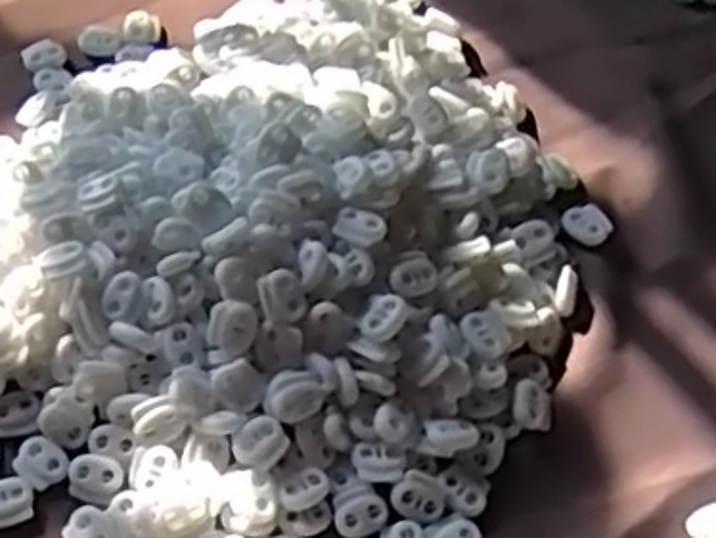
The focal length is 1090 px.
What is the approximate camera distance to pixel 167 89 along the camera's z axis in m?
0.522

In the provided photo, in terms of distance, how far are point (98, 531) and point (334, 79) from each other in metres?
0.235

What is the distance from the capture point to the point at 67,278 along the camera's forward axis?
1.476 ft

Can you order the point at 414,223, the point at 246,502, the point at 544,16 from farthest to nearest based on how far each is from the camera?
the point at 544,16
the point at 414,223
the point at 246,502

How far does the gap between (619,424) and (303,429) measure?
5.44 inches

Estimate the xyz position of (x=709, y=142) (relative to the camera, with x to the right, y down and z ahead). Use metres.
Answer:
(0.175, -0.064, 0.586)

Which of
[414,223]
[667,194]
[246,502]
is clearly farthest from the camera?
[667,194]

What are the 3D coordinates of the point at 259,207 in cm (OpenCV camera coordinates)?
(-4.2, -2.6, 46.2)

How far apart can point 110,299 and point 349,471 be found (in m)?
0.122

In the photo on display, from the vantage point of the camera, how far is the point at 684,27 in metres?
0.635

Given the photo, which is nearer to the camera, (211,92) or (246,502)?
(246,502)

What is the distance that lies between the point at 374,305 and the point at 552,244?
0.105 meters

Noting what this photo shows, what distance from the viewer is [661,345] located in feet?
1.682

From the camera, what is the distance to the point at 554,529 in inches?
17.93

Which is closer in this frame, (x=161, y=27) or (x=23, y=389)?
(x=23, y=389)

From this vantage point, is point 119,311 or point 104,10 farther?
point 104,10

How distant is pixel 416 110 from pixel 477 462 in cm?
17.1

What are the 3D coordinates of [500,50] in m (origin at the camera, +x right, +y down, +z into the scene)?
(0.074, -0.116, 0.601)

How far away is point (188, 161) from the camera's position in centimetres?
48.0

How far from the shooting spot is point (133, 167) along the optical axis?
0.476 m

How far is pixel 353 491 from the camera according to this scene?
0.444 m

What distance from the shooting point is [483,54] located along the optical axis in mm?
595

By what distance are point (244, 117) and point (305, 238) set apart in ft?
0.254
